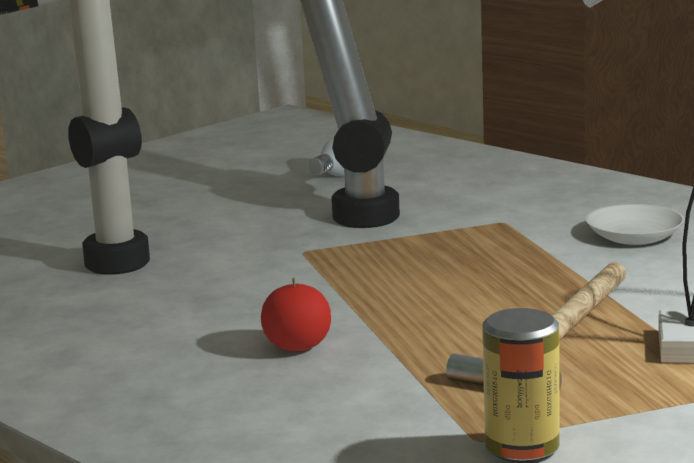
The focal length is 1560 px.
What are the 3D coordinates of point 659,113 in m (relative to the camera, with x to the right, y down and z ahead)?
(0.707, -0.265, 3.522)

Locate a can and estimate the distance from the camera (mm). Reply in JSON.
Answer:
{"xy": [521, 384], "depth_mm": 1335}

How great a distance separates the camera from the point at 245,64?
8.944 feet

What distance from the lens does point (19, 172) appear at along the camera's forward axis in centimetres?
336.9

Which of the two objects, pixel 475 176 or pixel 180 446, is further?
pixel 475 176

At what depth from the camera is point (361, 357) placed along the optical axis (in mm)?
1604

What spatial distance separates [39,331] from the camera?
1715mm

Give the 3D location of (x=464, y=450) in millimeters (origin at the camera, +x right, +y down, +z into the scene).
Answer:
(105, 195, 1391)

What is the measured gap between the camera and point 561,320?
1611 millimetres

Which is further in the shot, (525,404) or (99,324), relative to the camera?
(99,324)

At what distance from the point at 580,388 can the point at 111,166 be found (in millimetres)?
658

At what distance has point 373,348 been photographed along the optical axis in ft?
5.33

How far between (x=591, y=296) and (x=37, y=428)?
60.3 centimetres

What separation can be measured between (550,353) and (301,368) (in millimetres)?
334

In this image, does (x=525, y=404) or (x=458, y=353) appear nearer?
(x=525, y=404)

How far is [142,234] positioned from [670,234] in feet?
2.11

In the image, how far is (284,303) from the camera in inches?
62.81

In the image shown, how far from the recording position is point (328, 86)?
1978mm
